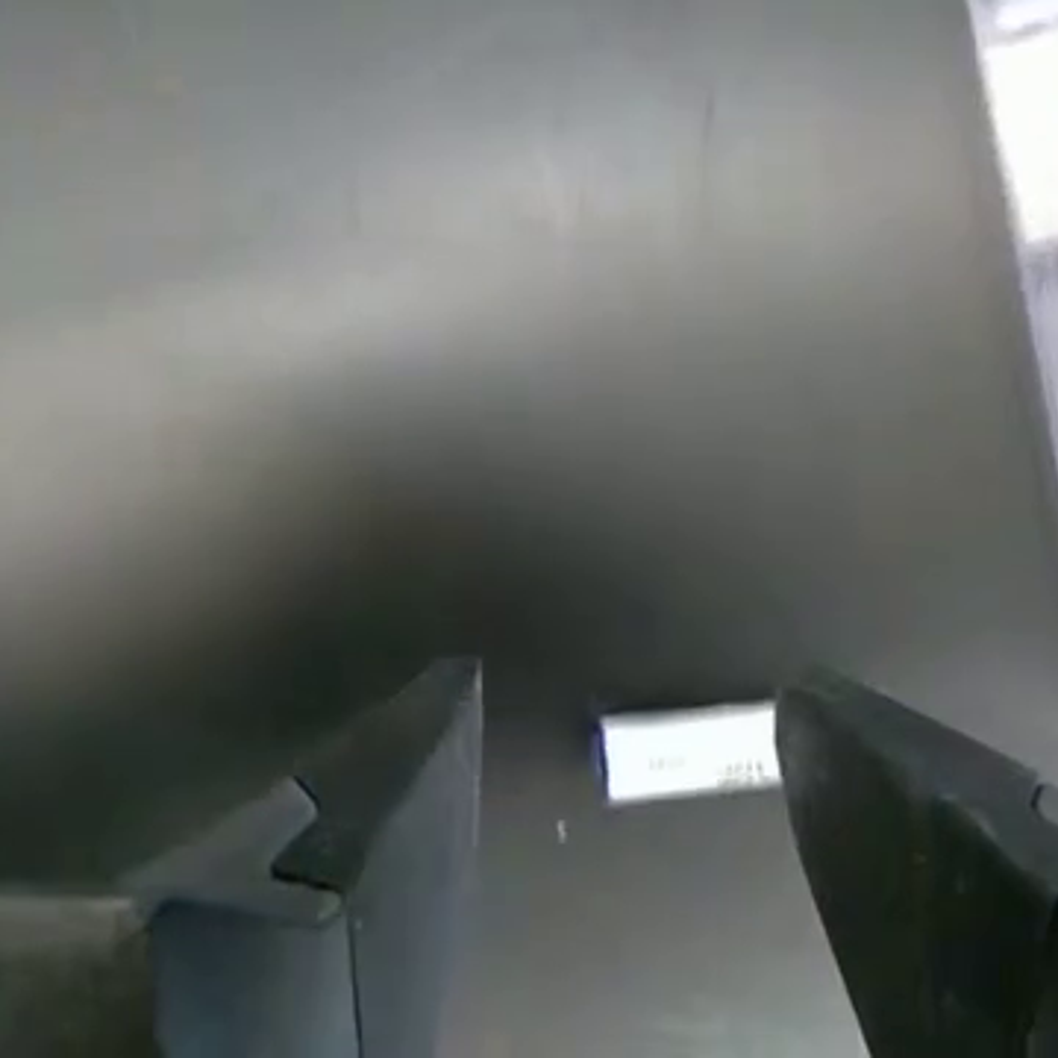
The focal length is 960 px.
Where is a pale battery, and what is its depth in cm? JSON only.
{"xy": [692, 753], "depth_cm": 14.0}
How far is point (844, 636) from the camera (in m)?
0.141
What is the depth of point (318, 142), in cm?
12.4
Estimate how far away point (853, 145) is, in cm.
13.2
